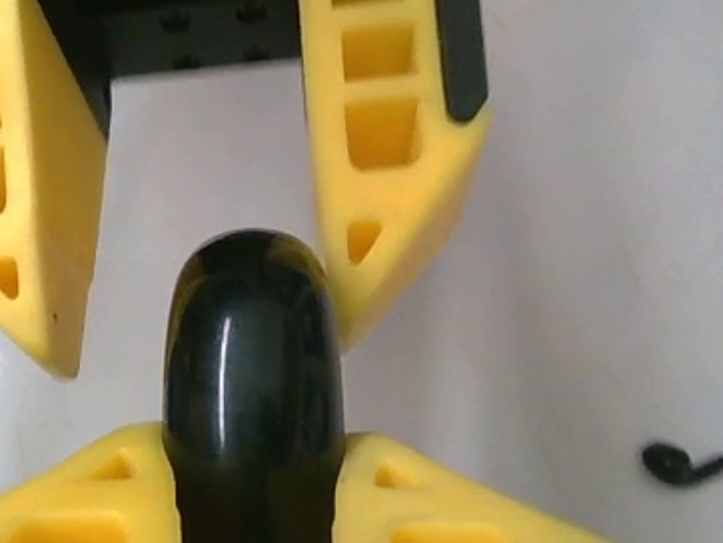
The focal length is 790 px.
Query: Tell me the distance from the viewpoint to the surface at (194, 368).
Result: Approximately 3.3 in.
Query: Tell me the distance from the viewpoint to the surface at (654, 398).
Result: Approximately 13.2 in.
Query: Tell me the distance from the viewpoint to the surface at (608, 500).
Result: Approximately 12.1 in.
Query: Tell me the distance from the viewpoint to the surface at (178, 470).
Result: Approximately 3.2 in.
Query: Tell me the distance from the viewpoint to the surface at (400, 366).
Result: Approximately 12.6 in.
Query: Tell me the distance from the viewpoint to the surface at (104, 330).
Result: Approximately 12.0 in.
